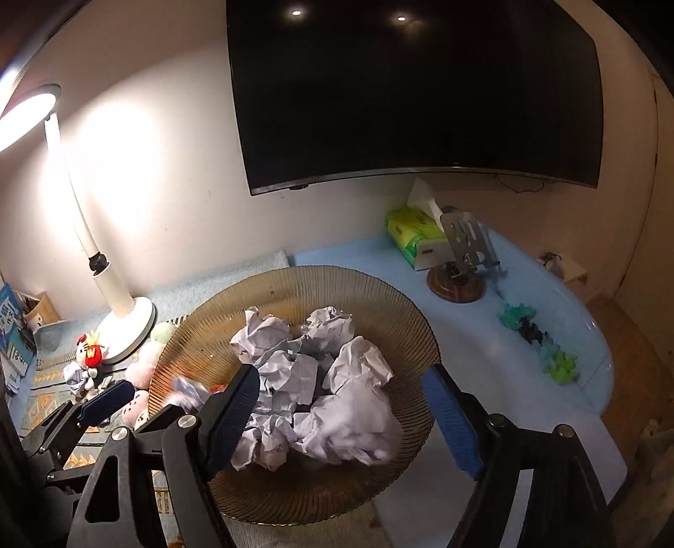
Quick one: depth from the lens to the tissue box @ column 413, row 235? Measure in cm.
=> 38.8 centimetres.
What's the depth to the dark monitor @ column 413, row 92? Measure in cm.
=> 24.6 centimetres.
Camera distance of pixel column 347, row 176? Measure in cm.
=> 30.7 centimetres.
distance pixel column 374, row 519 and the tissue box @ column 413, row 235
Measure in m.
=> 0.374 metres.
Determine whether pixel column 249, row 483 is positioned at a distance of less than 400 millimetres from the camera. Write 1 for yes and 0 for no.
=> 1
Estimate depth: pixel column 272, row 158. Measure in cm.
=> 26.8 centimetres.
